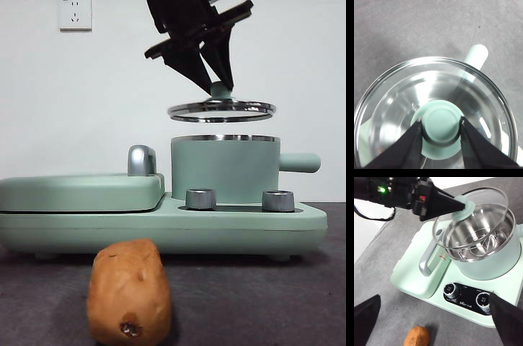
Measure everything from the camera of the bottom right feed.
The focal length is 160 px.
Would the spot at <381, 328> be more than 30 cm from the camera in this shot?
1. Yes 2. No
1
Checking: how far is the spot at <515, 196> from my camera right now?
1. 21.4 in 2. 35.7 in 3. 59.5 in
1
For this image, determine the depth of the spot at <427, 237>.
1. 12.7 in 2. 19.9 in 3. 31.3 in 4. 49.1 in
2
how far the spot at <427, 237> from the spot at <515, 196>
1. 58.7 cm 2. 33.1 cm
2
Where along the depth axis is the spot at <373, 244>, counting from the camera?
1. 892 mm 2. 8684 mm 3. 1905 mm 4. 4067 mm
1
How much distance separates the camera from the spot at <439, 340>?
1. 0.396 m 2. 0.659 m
1
